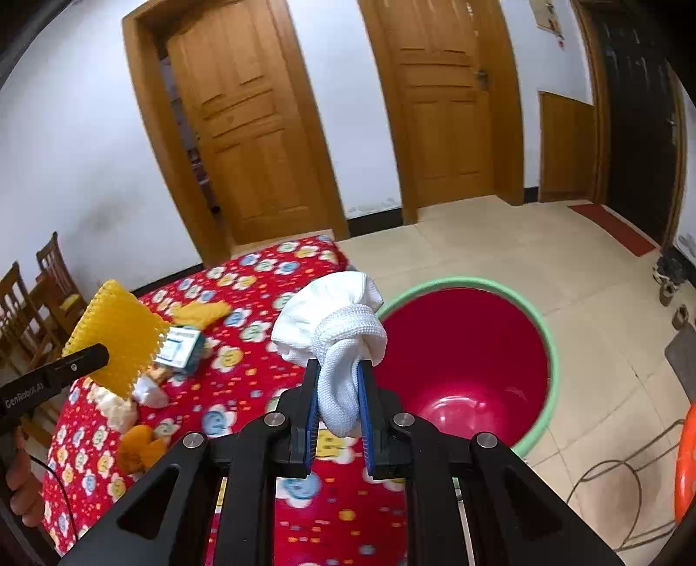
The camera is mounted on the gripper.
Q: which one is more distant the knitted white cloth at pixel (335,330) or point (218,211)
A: point (218,211)
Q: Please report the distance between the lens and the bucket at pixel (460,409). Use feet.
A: 1.3
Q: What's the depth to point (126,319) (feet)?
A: 0.5
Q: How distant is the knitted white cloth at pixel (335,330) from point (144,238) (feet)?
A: 6.3
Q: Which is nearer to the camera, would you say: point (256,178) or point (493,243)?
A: point (493,243)
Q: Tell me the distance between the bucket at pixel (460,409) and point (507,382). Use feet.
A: 0.3
